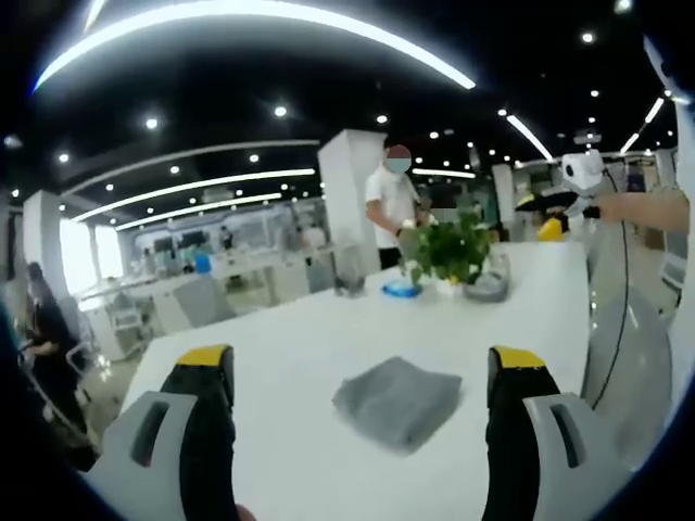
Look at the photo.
- how far away is the spot at pixel (x=380, y=180) from the camera in this shot
Use a full sentence.
- Seen from the camera, the spot at pixel (x=380, y=180) lies at a depth of 5.7ft.
- Estimate, in the real 3D scene, the distance from the spot at pixel (x=380, y=180) to the spot at pixel (x=256, y=418). Use a full sentence.
- The distance separating the spot at pixel (x=380, y=180) and the spot at pixel (x=256, y=418) is roughly 5.6ft.
- In this image, which is closer: the spot at pixel (x=226, y=79) or the spot at pixel (x=250, y=280)? Use a full sentence.
- Measured from the camera, the closer of the spot at pixel (x=226, y=79) and the spot at pixel (x=250, y=280) is the spot at pixel (x=226, y=79).
